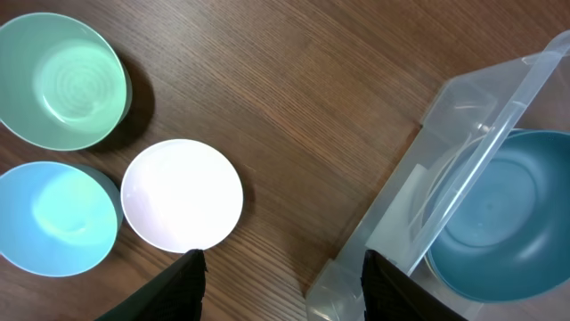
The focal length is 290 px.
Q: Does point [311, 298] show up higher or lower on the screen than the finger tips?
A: lower
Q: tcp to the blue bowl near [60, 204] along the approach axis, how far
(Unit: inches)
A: 7.6 inches
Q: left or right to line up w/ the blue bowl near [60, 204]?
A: left
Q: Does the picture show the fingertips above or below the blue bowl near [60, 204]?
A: below
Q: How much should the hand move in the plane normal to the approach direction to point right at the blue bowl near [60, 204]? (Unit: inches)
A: 9.8 inches to the left and 4.4 inches down
